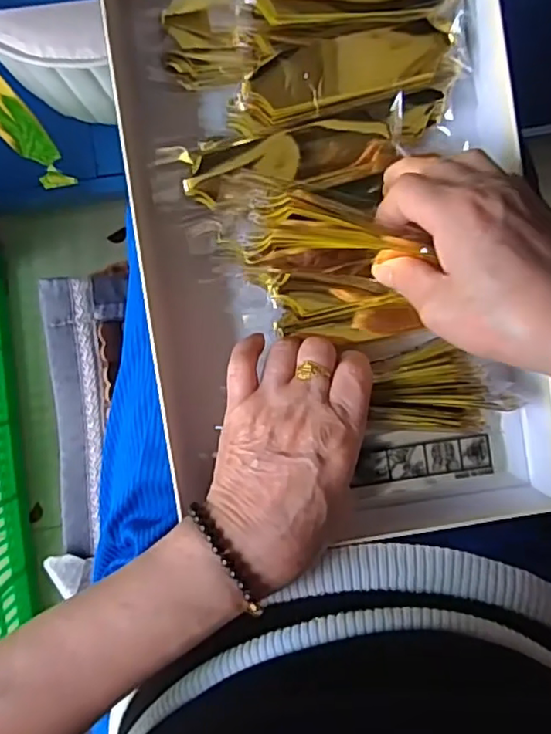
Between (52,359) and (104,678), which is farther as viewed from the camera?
(52,359)

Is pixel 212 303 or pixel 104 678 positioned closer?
pixel 104 678

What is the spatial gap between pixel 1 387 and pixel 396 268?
776 millimetres

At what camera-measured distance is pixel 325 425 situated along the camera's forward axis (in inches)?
11.82

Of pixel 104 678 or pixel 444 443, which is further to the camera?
pixel 444 443

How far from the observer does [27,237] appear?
903 millimetres

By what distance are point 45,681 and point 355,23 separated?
1.178 feet

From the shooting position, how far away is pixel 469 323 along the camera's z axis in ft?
0.84

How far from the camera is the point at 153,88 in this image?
35.0 centimetres

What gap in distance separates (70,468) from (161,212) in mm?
222

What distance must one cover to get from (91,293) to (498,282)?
297mm

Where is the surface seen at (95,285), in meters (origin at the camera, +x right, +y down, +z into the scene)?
(-0.131, -0.060, 0.443)

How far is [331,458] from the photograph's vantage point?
0.30 metres

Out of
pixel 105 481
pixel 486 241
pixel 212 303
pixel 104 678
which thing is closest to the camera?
pixel 486 241

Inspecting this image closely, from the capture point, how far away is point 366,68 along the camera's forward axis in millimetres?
329

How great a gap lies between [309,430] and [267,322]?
0.09 metres

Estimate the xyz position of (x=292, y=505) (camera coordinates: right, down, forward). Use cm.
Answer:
(0.8, 6.5, 29.4)

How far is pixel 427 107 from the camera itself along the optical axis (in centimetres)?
34.2

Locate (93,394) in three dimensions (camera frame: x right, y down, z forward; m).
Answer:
(-0.134, 0.020, 0.455)

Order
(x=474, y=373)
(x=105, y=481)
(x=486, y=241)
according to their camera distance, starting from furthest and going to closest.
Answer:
(x=105, y=481), (x=474, y=373), (x=486, y=241)

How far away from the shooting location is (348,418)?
304 mm

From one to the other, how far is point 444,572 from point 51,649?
0.19 meters

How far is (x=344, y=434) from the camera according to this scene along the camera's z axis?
11.81 inches
